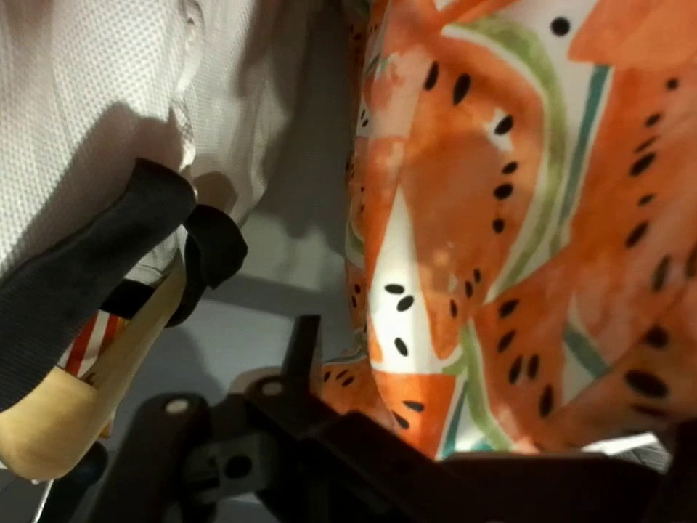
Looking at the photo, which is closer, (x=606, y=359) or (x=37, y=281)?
(x=606, y=359)

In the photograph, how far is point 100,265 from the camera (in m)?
0.20

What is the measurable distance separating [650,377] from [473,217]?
0.213ft

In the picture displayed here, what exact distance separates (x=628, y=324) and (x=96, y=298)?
181 millimetres

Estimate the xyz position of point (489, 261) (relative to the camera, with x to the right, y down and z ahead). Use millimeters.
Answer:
(40, 0, 149)

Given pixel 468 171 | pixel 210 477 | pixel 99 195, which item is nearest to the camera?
pixel 210 477

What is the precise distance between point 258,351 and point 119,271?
30.4 centimetres

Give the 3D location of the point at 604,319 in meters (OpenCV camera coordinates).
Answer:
(0.055, 0.013, 0.114)

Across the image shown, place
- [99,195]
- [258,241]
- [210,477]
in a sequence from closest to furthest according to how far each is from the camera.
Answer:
[210,477], [99,195], [258,241]

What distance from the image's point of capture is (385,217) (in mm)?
166

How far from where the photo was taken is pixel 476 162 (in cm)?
15.0

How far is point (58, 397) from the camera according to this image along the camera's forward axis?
220mm

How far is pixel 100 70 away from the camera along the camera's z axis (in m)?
0.20

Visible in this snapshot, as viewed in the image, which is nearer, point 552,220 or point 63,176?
point 552,220

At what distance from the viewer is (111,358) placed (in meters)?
0.26

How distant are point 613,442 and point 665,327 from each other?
1.18 inches

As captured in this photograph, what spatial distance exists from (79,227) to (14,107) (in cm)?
5.7

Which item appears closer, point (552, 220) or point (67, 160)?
point (552, 220)

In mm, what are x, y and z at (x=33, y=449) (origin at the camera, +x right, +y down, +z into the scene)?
(-127, 76, 219)

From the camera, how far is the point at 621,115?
0.401ft

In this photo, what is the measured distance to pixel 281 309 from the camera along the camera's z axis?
0.50 m

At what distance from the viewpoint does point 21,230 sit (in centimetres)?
16.3

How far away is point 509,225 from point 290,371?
7.1cm
